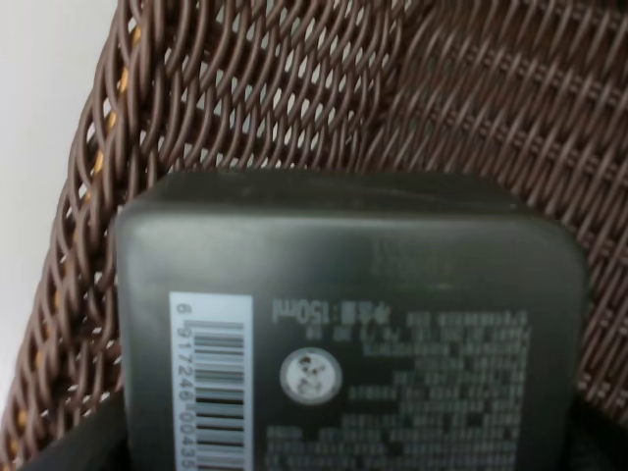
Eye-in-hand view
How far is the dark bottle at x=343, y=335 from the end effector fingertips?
That's about 1.9 inches.
